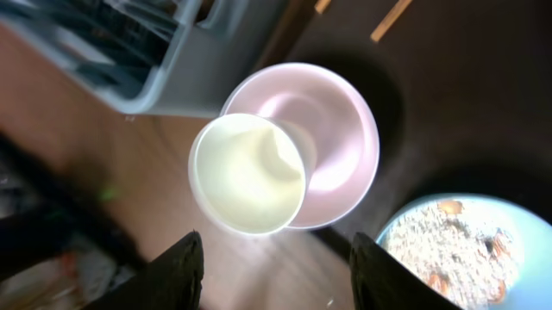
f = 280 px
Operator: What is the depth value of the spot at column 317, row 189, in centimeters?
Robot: roughly 23.5 cm
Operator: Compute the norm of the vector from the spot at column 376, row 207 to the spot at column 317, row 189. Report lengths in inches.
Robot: roughly 2.0 in
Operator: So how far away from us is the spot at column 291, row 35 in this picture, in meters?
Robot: roughly 0.232 m
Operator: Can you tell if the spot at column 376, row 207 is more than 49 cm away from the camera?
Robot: no
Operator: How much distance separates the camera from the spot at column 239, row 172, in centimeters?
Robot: roughly 22.7 cm
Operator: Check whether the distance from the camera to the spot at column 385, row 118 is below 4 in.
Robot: no
